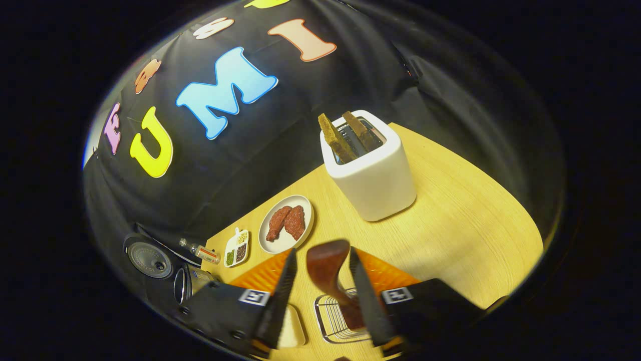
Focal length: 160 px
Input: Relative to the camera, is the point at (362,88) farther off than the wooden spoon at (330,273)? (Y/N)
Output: Y.
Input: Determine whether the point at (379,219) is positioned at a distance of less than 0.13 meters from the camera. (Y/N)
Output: N.
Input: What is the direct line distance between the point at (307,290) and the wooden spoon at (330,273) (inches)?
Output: 9.1 inches.
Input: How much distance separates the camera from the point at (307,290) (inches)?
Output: 10.3 inches.
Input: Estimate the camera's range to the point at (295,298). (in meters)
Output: 0.257 meters.
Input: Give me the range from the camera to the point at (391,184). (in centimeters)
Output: 23.0 centimeters.
